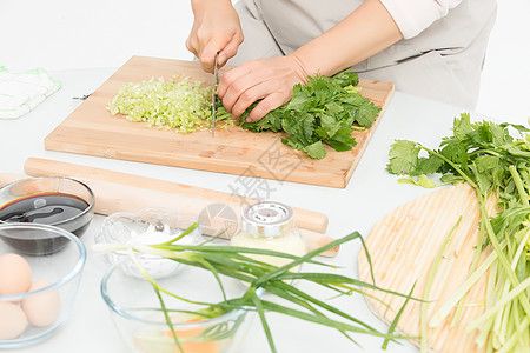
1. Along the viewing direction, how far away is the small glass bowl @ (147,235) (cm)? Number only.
98
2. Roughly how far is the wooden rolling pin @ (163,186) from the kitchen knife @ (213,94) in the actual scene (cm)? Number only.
20
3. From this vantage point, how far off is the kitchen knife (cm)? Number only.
122
